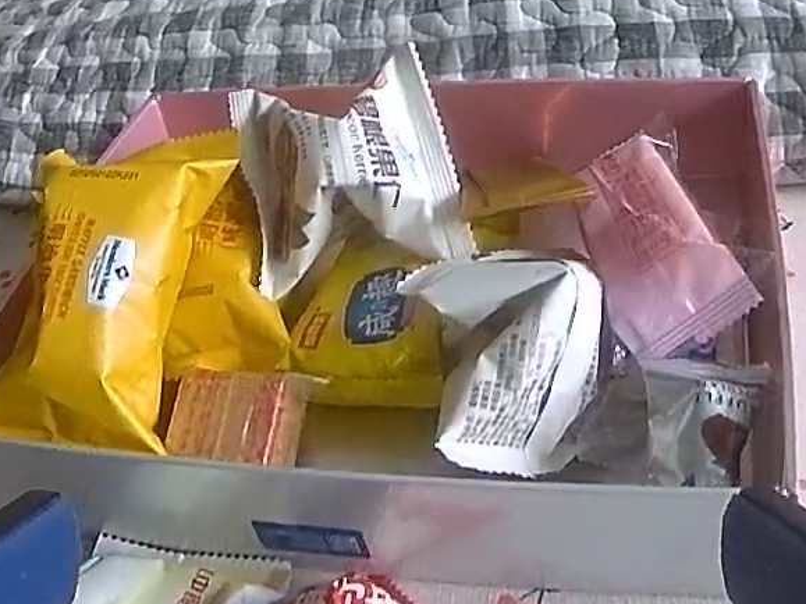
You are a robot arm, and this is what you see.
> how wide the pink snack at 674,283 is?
1.4 inches.
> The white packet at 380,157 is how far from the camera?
12.8 inches.
